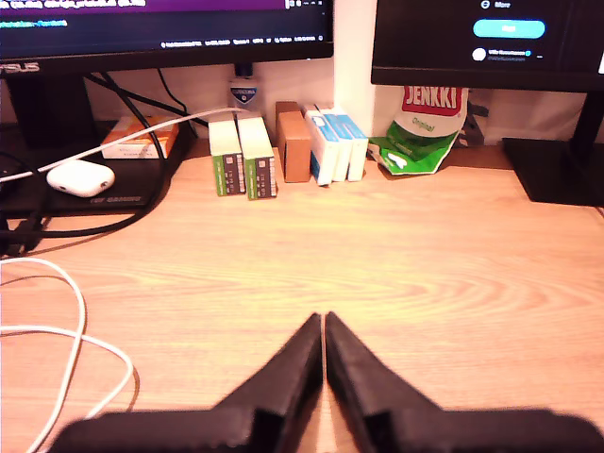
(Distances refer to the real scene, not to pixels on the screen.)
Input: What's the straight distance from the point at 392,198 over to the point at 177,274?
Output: It's about 24.3 cm.
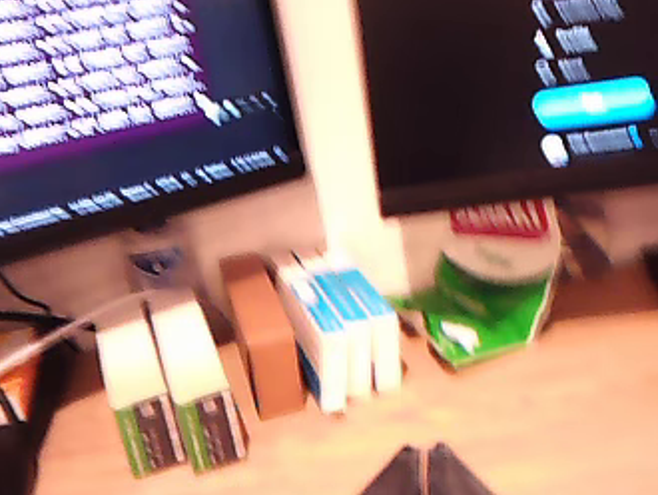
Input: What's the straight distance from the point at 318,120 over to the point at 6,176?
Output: It's about 21.0 cm.
